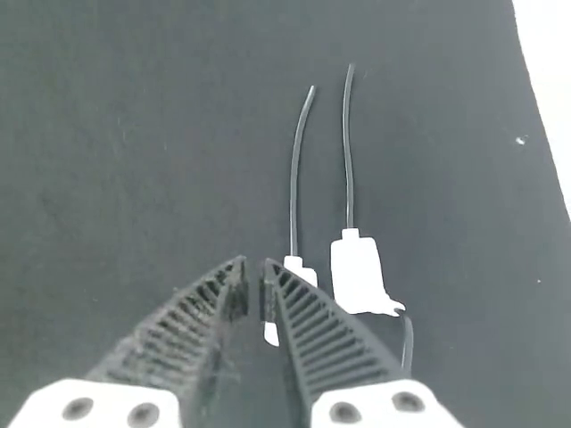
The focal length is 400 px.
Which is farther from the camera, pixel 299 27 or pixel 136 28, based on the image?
pixel 299 27

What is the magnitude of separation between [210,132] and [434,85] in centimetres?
18.7

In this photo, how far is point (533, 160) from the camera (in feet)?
1.125

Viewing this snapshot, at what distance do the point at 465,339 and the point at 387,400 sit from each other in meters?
0.262

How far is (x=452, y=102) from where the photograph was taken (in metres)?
0.332

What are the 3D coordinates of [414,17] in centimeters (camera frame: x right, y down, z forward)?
(10.9, -15.6, 33.2)

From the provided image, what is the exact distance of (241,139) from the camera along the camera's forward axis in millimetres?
284

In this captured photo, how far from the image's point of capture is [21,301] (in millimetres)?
235

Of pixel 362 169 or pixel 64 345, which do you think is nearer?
pixel 64 345

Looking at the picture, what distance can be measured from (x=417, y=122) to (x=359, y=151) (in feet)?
0.185

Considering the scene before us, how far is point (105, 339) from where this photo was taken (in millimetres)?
242

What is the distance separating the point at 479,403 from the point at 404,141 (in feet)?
0.661

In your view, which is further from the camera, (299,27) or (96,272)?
(299,27)

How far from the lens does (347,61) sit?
31.3cm

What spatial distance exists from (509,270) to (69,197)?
1.060 feet

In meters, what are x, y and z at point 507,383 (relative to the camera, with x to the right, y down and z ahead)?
(0.170, 0.132, 0.304)

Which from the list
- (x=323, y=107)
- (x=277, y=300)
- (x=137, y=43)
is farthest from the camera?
(x=323, y=107)

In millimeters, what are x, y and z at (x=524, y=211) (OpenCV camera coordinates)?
(199, 3, 333)

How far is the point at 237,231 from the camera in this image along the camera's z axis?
0.897 ft

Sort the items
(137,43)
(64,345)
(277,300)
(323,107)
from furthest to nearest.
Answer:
(323,107) → (137,43) → (64,345) → (277,300)

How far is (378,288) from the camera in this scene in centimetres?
29.0

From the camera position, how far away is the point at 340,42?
313mm

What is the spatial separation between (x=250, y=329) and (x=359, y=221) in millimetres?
109
